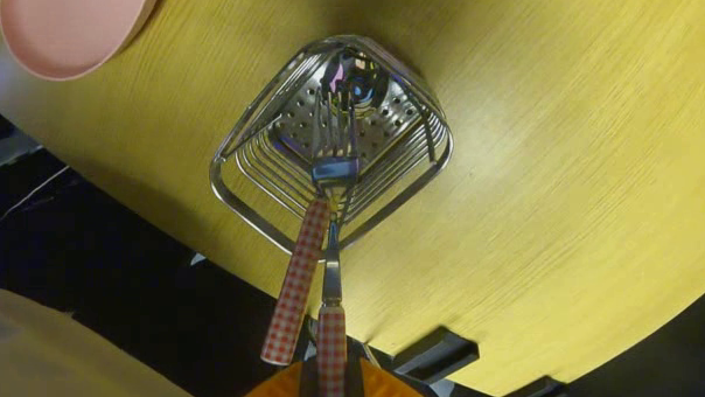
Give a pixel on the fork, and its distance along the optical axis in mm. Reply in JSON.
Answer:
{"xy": [333, 367], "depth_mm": 131}

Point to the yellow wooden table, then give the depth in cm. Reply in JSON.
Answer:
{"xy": [572, 169], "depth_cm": 22.5}

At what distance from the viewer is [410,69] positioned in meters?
0.211

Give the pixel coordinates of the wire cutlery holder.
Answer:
(234, 174)

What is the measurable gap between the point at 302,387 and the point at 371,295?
0.198 meters

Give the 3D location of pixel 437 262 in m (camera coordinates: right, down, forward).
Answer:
(0.064, 0.055, 0.281)

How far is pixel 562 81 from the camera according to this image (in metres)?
0.198

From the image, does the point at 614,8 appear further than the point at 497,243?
No

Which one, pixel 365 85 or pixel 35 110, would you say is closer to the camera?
pixel 365 85

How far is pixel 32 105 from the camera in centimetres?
27.0

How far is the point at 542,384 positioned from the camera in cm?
33.5

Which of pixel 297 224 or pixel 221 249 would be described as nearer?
pixel 297 224

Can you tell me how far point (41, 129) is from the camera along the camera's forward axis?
0.283 metres

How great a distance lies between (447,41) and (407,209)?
13.0 centimetres

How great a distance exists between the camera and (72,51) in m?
0.230

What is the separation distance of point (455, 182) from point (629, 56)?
0.514 feet

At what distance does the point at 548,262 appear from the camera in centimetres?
26.4

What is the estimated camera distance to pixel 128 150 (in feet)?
0.911

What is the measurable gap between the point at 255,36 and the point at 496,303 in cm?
29.2

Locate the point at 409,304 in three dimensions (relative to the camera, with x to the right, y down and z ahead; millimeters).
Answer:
(48, 101, 306)

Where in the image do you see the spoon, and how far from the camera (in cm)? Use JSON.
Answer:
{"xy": [297, 284], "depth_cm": 15.5}
